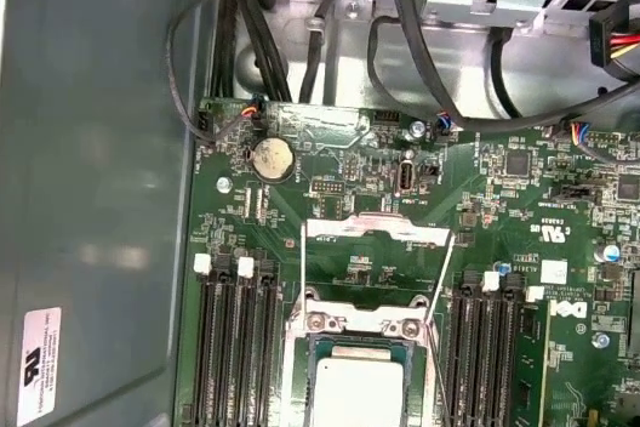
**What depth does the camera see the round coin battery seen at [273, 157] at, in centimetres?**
23.4 centimetres

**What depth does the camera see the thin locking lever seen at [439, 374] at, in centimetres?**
23.4 centimetres

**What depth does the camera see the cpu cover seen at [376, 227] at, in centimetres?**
23.8 centimetres

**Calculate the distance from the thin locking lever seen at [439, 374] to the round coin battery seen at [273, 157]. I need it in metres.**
0.133 metres

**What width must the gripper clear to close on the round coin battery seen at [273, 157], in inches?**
0.9 inches

